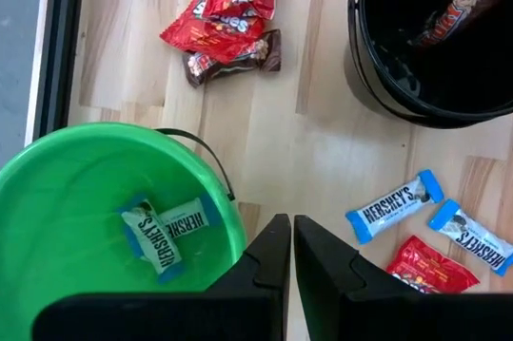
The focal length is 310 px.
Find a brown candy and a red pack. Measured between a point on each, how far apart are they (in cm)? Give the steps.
Brown candy: at (260, 55), depth ≈ 29.0 cm
Red pack: at (218, 37), depth ≈ 29.1 cm
Gap in the image plane ≈ 4.3 cm
Depth gap = 29.1 − 29.0 = 0.1 cm
Distance = √(gap in the image plane² + depth gap²) = √(4.3² + 0.1²) = 4.3 cm
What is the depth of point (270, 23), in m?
0.307
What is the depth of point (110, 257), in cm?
28.6
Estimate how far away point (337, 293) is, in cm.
6.1
